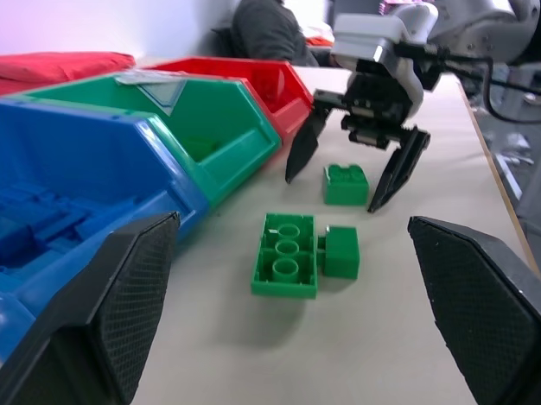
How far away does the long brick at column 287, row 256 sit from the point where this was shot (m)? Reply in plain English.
From where the picture was taken, the long brick at column 287, row 256 is about 0.179 metres away.
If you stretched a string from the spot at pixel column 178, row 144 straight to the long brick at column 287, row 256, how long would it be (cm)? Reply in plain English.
Between the spot at pixel column 178, row 144 and the long brick at column 287, row 256, the distance is 9.7 centimetres.
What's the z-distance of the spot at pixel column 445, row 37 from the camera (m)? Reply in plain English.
In camera coordinates, the spot at pixel column 445, row 37 has a depth of 0.276 metres.
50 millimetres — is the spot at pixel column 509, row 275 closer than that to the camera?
no
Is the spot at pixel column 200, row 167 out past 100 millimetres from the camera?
yes
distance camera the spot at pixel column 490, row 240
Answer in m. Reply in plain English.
The spot at pixel column 490, row 240 appears at a camera distance of 0.075 metres.
